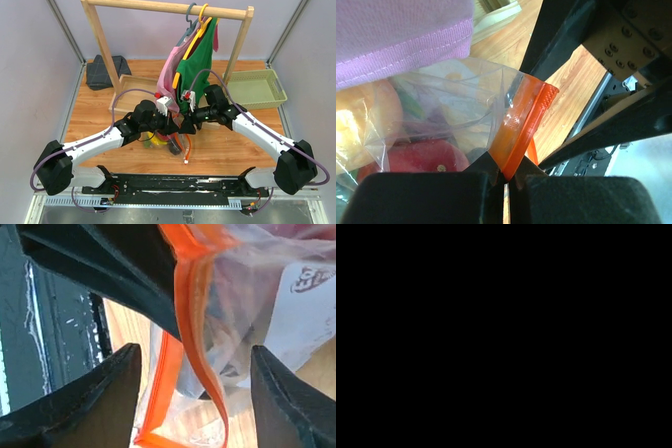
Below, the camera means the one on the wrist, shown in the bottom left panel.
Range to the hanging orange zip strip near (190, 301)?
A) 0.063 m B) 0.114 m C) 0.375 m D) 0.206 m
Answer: B) 0.114 m
